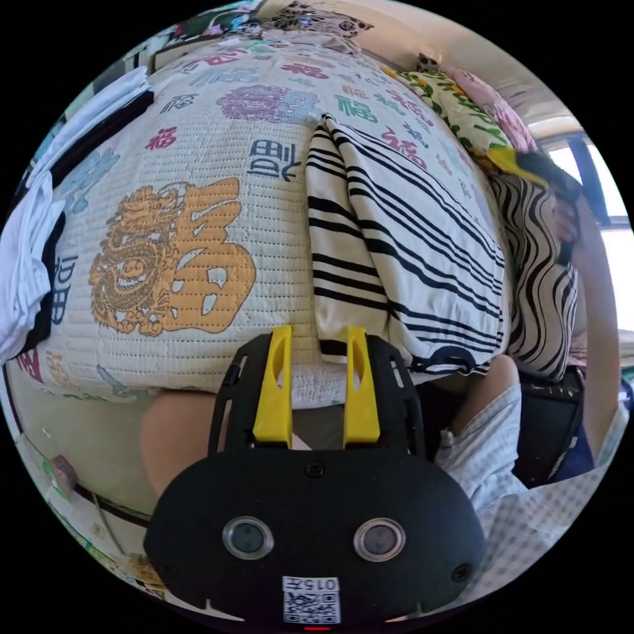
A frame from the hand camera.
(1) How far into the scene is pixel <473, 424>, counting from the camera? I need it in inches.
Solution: I'd say 14.0 in.
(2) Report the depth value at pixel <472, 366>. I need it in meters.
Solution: The depth is 0.358 m.
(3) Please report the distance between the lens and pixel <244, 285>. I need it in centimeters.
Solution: 18.8 cm from the camera.
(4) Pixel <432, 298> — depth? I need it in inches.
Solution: Roughly 10.9 in from the viewpoint.
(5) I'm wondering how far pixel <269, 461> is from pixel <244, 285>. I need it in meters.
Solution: Roughly 0.177 m.
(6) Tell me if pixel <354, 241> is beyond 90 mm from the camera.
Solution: Yes.
